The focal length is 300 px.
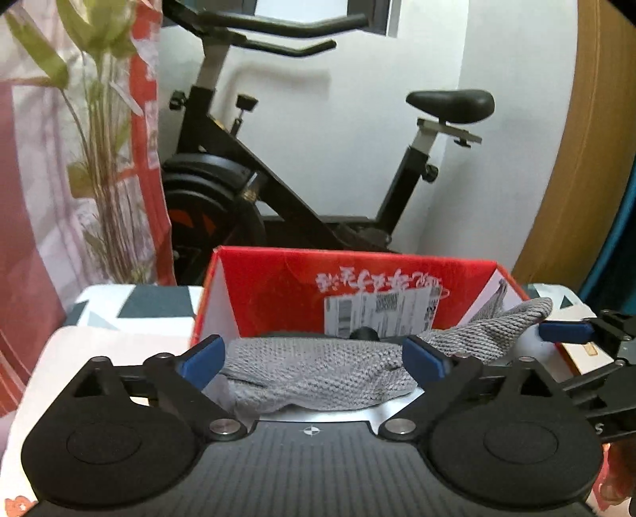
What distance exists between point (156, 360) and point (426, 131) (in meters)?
0.789

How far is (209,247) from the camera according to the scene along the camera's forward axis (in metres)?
0.791

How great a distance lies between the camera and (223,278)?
10.07 inches

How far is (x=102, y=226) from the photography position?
38.6 centimetres

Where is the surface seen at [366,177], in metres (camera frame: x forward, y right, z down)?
(1.013, 0.193, -0.319)

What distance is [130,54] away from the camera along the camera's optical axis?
0.332m

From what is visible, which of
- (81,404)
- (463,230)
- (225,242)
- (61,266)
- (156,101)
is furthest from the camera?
(463,230)

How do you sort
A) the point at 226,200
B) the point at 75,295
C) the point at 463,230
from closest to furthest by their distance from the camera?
the point at 75,295 < the point at 226,200 < the point at 463,230

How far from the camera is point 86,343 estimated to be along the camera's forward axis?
10.89 inches

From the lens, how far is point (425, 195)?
1084 mm

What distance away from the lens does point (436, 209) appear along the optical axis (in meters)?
1.065

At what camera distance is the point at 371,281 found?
281 millimetres

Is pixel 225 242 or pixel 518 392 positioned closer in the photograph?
pixel 518 392

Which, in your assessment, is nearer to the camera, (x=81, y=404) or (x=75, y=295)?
(x=81, y=404)

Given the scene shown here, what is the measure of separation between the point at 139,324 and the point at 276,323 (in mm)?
181

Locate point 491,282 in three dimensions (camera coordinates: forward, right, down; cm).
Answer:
(29.6, 20.4, 1.8)

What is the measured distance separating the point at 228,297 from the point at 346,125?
832 mm

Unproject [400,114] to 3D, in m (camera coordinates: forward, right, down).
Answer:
(0.892, 0.301, -0.524)

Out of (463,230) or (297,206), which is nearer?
(297,206)

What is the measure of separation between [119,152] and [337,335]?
1.470ft

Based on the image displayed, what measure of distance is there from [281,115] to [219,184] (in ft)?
1.177

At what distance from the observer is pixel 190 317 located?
34.6cm

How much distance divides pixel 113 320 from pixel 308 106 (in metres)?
0.837
